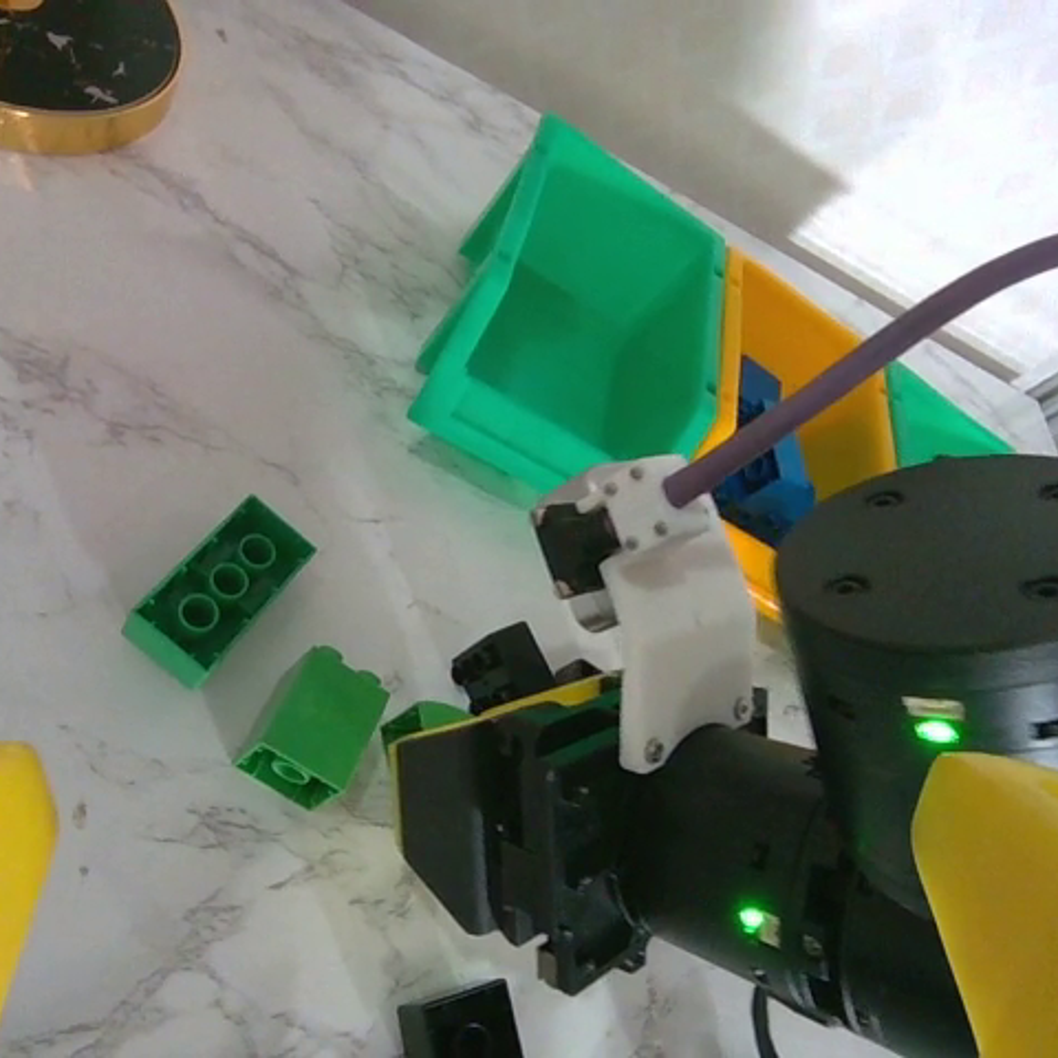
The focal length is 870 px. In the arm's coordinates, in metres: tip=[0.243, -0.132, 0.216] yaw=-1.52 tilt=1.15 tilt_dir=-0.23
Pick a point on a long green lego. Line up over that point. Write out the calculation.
Long green lego: at (217, 594)
Where the gripper would land: (109, 948)
Offset right in the picture: about 0.007 m
Offset up in the picture: about 0.107 m
Picture right, in the arm's axes = (cos(yaw), sin(yaw)) = (cos(-1.52), sin(-1.52)) = (0.051, -0.999)
Picture up, in the arm's axes = (-sin(yaw), cos(yaw)) = (0.999, 0.051)
Move = offset right * picture right + offset up * picture up = 0.007 * (0.051, -0.999) + 0.107 * (0.999, 0.051) = (0.107, -0.002) m
Target = tip + move = (0.243, -0.132) + (0.107, -0.002) = (0.350, -0.134) m
Length of the move = sqrt(0.107^2 + (-0.002)^2) = 0.107 m
Already lined up (within 0.02 m)? 0.107 >= 0.02, so no
